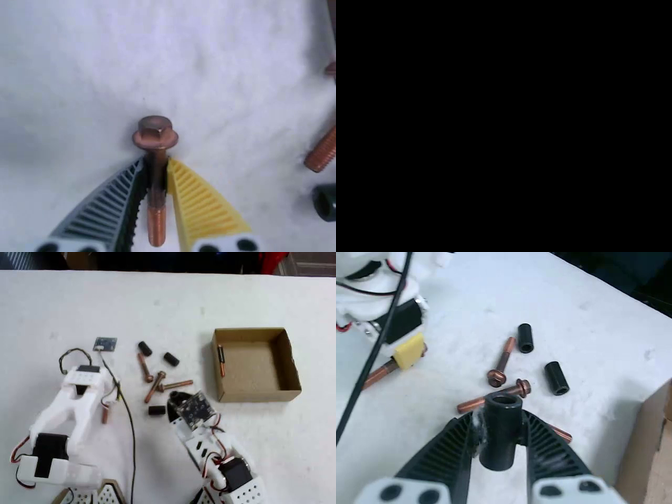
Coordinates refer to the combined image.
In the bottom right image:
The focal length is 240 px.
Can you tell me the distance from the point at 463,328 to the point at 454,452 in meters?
0.22

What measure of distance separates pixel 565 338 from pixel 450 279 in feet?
0.62

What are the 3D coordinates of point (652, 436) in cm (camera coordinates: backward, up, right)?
(-19.8, -4.8, 12.0)

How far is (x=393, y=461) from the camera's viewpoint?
192 millimetres

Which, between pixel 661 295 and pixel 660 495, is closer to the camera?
pixel 660 495

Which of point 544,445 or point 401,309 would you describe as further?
point 401,309

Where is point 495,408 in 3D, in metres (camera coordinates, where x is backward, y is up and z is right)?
(-0.117, -0.015, -0.007)

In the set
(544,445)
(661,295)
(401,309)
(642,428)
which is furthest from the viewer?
(661,295)

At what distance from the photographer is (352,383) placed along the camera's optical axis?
0.22 metres

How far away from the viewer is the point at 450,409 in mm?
228

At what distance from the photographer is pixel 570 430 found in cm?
24.1

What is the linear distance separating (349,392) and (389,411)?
0.04 meters

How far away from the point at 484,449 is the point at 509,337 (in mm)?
199

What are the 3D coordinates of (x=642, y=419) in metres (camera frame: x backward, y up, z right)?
(-0.244, -0.042, 0.137)

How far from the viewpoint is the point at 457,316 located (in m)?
0.31

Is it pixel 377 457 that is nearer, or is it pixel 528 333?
pixel 377 457

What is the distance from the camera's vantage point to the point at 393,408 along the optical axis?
0.22 meters

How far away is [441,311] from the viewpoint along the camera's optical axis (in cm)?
30.6

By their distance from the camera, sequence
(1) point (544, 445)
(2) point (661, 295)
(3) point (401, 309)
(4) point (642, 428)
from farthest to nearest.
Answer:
(2) point (661, 295) → (4) point (642, 428) → (3) point (401, 309) → (1) point (544, 445)

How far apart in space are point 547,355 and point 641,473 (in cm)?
16.4

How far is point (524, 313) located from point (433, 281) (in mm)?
138

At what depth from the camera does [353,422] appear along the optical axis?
0.664 ft

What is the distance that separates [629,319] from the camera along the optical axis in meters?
0.38
